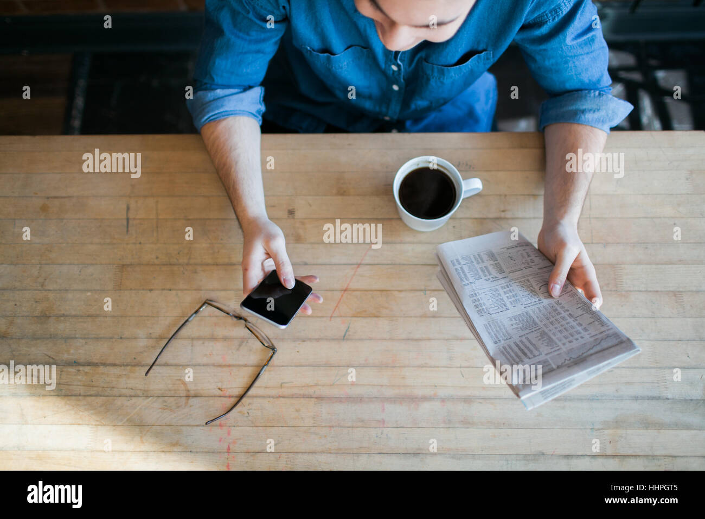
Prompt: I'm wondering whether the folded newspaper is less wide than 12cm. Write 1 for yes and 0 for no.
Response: 0

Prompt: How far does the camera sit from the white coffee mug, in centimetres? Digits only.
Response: 73.3

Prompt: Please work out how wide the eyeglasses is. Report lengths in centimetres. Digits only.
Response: 14.6

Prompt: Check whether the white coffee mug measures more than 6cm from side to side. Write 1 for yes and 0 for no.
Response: 1

